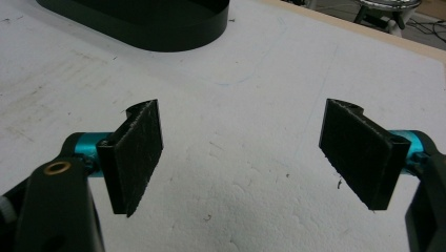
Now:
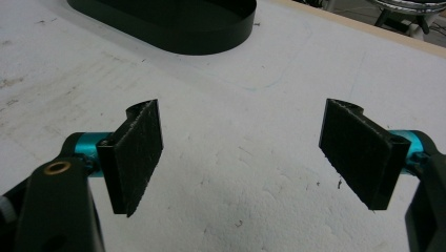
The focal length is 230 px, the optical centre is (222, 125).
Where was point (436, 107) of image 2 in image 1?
[402, 98]
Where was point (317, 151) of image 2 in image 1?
[287, 144]
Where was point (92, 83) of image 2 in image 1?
[59, 82]
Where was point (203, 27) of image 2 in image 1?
[177, 24]
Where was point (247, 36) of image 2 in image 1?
[222, 32]
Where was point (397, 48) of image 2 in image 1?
[367, 42]
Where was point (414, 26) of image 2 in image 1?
[393, 22]
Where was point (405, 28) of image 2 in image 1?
[384, 25]
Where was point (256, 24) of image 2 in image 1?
[230, 20]
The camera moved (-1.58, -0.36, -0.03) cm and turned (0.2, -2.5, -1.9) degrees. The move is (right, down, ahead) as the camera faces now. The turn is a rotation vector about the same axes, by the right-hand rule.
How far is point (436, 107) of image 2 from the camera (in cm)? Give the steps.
Same point in image 1: (402, 98)
Lens distortion: small
Corrected for the turn = (402, 98) rotated by (-0.2, 2.5, 1.9) degrees = (420, 104)
Shift in x = 420 - 436 = -16 px
Pixels from centre = 420 - 222 = 198 px
Depth = (focal length * move right - pixels from centre * move ahead) / shift = (230 * (-1.58) - 198 * (-0.03)) / (-16) = (-363.4 - (-5.94)) / (-16) = -357.46 / (-16) = 22.3 cm
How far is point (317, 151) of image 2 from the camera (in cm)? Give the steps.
Same point in image 1: (287, 144)
Lens distortion: small
Corrected for the turn = (287, 144) rotated by (-0.2, 2.5, 1.9) degrees = (297, 147)
Shift in x = 297 - 317 = -20 px
Pixels from centre = 297 - 222 = 75 px
Depth = (focal length * move right - pixels from centre * move ahead) / shift = (230 * (-1.58) - 75 * (-0.03)) / (-20) = (-363.4 - (-2.25)) / (-20) = -361.15 / (-20) = 18.1 cm
